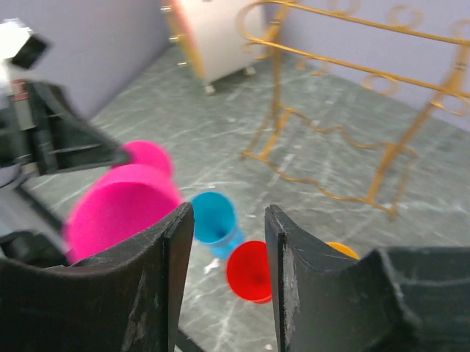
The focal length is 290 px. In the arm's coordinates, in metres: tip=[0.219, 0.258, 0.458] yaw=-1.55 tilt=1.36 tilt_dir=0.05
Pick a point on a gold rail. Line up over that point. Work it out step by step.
Gold rail: at (452, 84)
Going straight down, the gripper lands at: (265, 290)
Offset right in the picture ≈ 0.245 m
Offset up in the picture ≈ 0.203 m
Picture right, in the arm's axes = (cos(yaw), sin(yaw)) = (cos(-1.55), sin(-1.55)) = (0.021, -1.000)
Picture up, in the arm's axes = (-sin(yaw), cos(yaw)) = (1.000, 0.021)
Move = offset right × picture right + offset up × picture up = 0.245 × (0.021, -1.000) + 0.203 × (1.000, 0.021) = (0.208, -0.241) m
Goal = tip + move = (0.219, 0.258) + (0.208, -0.241) = (0.427, 0.017) m
Distance to move = √(0.208² + (-0.241)²) = 0.318 m
Lined up before moving (within 0.02 m)? 0.318 ≥ 0.02, so no
